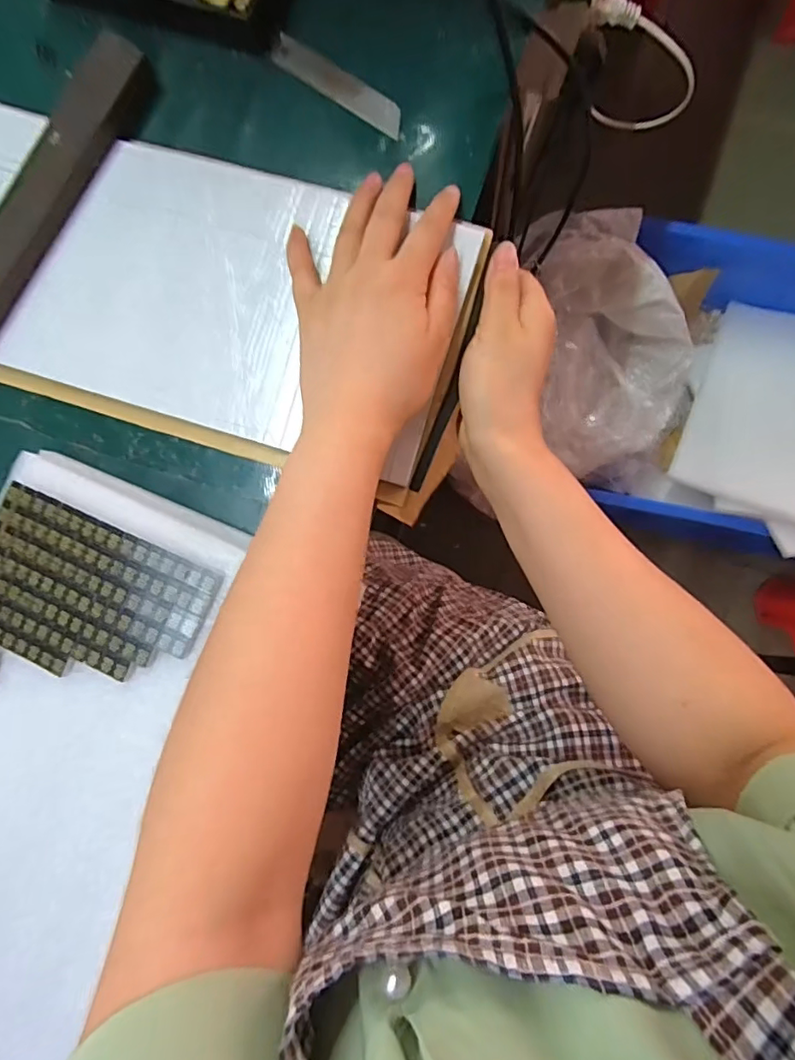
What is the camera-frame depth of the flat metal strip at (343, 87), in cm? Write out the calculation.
Edges: (273, 45), (400, 125)
Actual span across the line of sight ≈ 8.9 cm
Apparent span = √((400 - 273)² + (125 - 45)²) = 150 px
Focal length ≈ 550 px
Distance from the camera = focal length × actual span / apparent span = 550 × 8.9 / 150 = 32.6 cm
